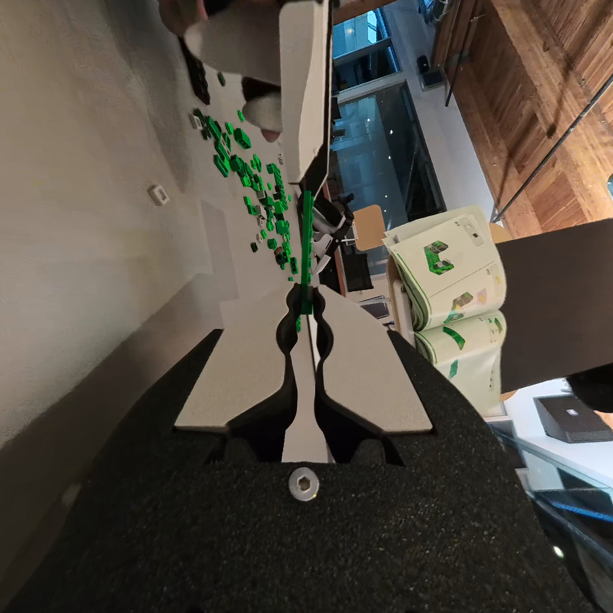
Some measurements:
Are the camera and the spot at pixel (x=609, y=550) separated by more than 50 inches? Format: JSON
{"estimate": true}
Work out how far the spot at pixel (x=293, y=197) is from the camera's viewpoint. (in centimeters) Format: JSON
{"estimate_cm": 51.1}
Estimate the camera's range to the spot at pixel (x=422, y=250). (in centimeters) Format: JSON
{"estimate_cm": 40.5}
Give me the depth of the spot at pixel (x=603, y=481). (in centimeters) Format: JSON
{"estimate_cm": 199.5}
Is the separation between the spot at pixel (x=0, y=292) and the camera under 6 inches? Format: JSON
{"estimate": true}
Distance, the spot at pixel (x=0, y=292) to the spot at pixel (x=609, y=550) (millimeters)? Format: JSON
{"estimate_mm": 4742}
